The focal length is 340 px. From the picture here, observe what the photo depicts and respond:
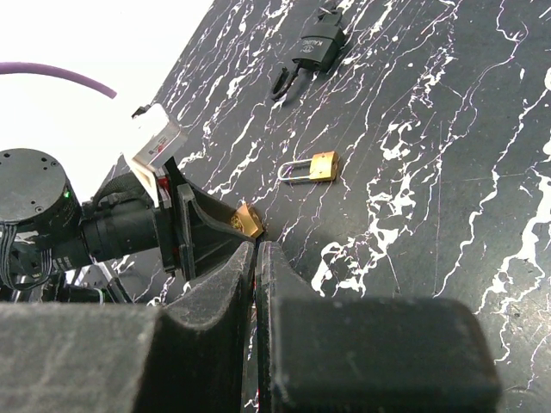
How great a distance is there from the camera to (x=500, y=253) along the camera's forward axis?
0.236m

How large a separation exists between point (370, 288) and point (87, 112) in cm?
65.3

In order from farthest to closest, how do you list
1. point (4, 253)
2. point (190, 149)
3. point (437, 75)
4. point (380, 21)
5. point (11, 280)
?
point (190, 149) → point (380, 21) → point (437, 75) → point (11, 280) → point (4, 253)

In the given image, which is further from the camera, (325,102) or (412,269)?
(325,102)

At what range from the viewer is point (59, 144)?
661mm

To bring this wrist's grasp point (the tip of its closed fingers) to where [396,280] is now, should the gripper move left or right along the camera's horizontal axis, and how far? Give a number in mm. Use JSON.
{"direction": "right", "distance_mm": 105}

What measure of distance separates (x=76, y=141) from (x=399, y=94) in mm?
627

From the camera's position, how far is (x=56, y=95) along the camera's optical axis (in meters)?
0.630

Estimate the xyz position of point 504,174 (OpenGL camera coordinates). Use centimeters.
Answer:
(17.3, 2.7, -25.4)

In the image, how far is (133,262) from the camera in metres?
0.519

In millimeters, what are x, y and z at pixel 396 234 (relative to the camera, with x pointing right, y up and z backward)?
(102, -21, -287)

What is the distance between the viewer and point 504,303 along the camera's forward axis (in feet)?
0.734

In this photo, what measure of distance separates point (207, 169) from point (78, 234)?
0.792 feet

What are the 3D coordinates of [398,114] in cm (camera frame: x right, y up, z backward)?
(12.0, 9.3, -33.1)

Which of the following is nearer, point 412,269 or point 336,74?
point 412,269

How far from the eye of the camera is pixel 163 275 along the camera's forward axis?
1.511 feet

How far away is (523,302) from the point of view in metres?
0.218

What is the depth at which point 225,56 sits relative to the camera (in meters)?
0.592

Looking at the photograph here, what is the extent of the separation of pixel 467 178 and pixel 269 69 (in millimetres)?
334

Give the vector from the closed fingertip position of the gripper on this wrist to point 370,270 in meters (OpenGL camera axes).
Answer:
(0.089, -0.035, -0.139)

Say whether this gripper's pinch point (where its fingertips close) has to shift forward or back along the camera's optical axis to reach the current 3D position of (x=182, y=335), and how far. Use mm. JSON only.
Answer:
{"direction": "back", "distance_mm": 106}

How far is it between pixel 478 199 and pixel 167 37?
0.693 metres

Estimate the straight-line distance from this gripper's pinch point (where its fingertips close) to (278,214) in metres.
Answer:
0.227

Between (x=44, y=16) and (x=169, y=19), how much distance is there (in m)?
0.224

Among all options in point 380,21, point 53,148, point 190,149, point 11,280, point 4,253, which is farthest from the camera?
point 53,148

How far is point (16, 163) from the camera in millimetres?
227
